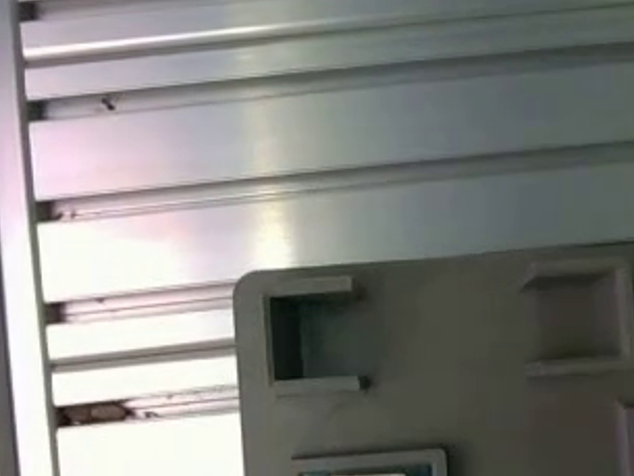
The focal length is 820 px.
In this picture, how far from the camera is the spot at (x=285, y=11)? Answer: Somewhere near 13.3 inches.
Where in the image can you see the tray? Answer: (x=531, y=474)
